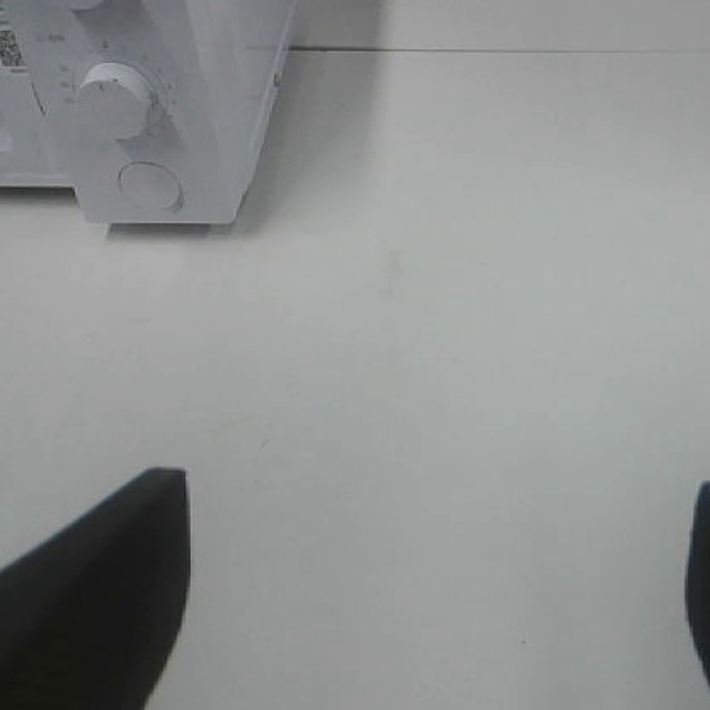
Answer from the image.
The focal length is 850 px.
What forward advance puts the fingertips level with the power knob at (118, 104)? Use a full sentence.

Ignoring sideways offset, the power knob at (118, 104) is ahead of the fingertips along the gripper's pointing direction by 35.8 centimetres.

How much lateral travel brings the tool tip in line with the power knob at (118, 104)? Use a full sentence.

Lining my fingers up with the power knob at (118, 104) takes a sideways move of 16.6 centimetres left.

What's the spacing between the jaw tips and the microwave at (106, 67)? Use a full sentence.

From the end effector fingertips to the microwave at (106, 67) it is 40.3 centimetres.

